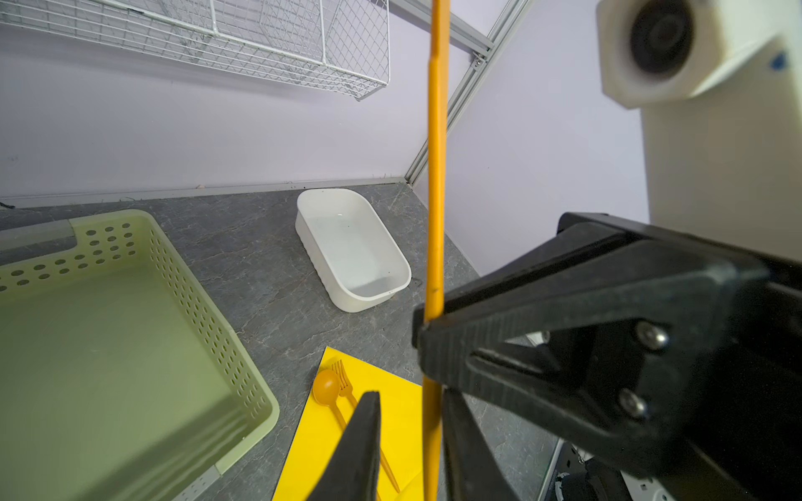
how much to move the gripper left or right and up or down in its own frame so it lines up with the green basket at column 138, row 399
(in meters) Aligning the claw with the green basket at column 138, row 399 in the gripper frame takes 0.286m to the left and 0.185m down.
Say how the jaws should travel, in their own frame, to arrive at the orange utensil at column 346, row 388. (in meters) Go 0.085m to the left, 0.276m down and 0.226m forward.
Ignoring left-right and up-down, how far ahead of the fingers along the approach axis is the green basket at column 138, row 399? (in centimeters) 14.4cm.
